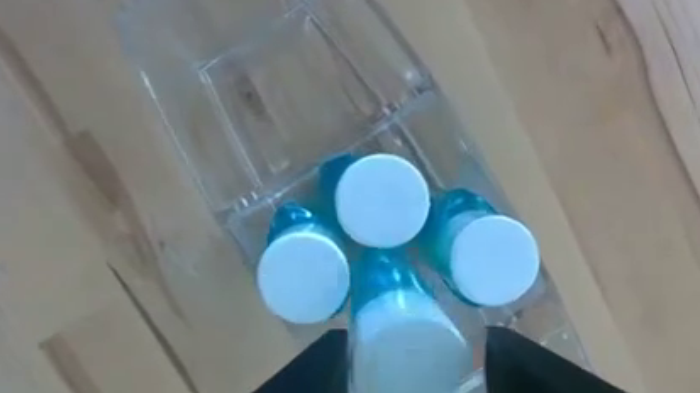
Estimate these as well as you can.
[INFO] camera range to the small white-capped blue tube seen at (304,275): 0.133 meters
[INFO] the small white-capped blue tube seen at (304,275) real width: 0.021 meters
